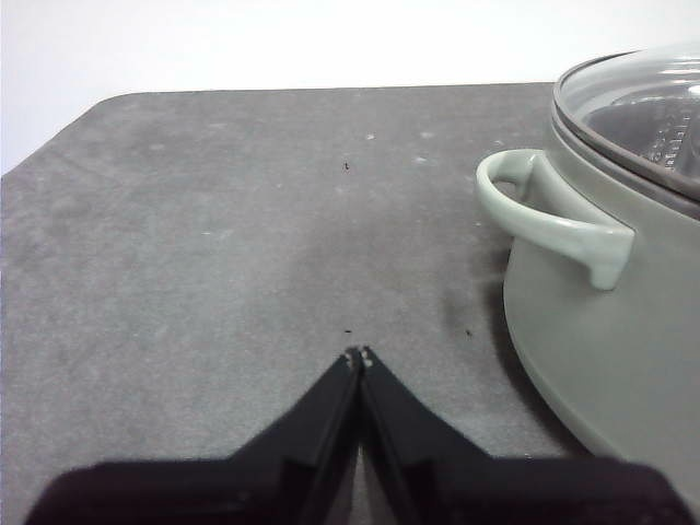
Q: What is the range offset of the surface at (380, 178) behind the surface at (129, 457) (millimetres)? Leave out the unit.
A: 245
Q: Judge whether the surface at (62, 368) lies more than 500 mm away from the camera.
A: No.
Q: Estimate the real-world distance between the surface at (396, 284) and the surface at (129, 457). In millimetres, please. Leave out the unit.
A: 190
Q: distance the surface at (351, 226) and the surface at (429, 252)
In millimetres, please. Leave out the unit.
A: 71
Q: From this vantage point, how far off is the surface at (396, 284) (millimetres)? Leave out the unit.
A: 346
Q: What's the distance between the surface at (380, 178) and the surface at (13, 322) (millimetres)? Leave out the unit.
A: 317
